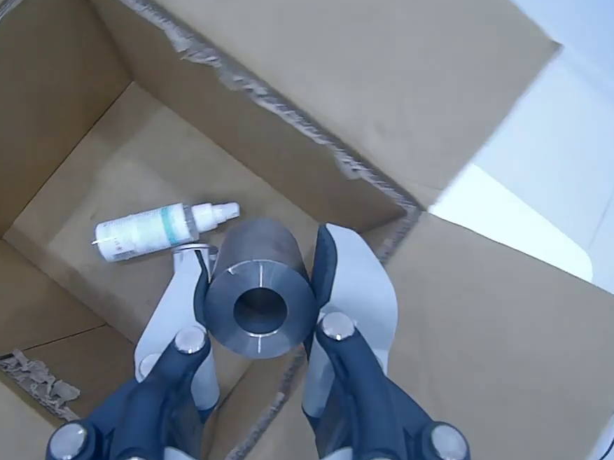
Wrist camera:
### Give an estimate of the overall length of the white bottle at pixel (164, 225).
13.6 centimeters.

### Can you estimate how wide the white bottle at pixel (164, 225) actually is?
4.0 centimeters

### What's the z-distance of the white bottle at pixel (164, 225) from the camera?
31.6 centimeters, roughly.

